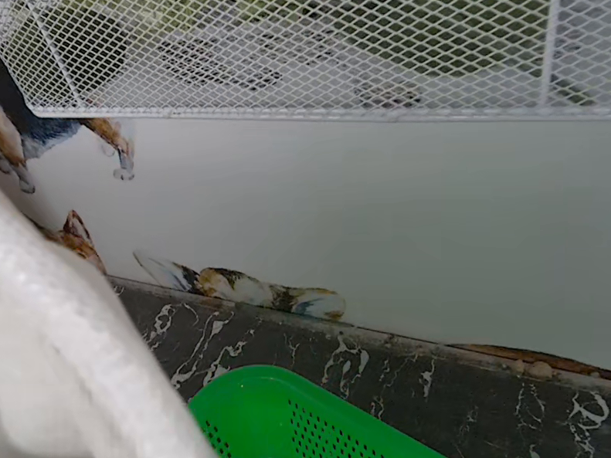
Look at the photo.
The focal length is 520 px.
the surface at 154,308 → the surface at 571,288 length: 46 cm
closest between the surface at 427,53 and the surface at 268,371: the surface at 427,53
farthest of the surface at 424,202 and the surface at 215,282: the surface at 215,282
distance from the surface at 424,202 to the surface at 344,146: 9 cm
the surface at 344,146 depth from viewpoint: 47 cm
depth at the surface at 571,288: 50 cm
